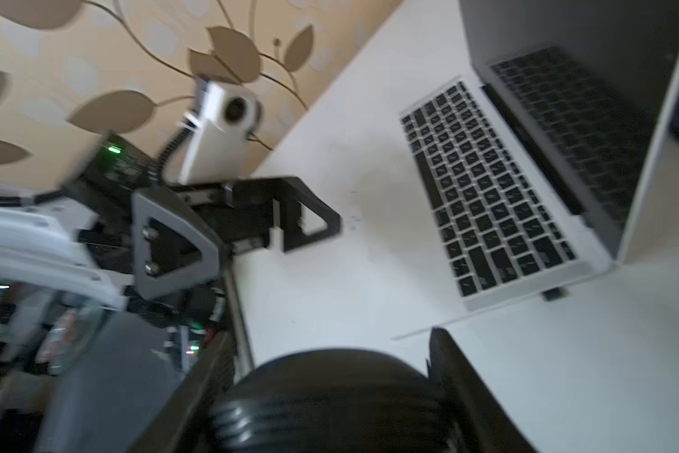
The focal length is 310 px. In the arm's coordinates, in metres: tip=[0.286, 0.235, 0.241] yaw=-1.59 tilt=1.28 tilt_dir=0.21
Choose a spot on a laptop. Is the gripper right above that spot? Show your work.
Laptop: pixel (534, 140)
Where the gripper would land: (499, 432)
Offset right in the picture ≈ 0.112 m
Offset up in the picture ≈ 0.205 m
Picture right, in the arm's axes = (cos(yaw), sin(yaw)) = (cos(-1.59), sin(-1.59)) = (-0.019, -1.000)
Picture up, in the arm's axes = (-sin(yaw), cos(yaw)) = (1.000, -0.019)
Move = offset right × picture right + offset up × picture up = 0.112 × (-0.019, -1.000) + 0.205 × (1.000, -0.019) = (0.203, -0.116) m
New position = tip + move = (0.286, 0.235) + (0.203, -0.116) = (0.489, 0.119) m
Distance to move = √(0.203² + (-0.116)²) = 0.234 m
Lined up (within 0.02 m)? 0.234 ≥ 0.02, so no
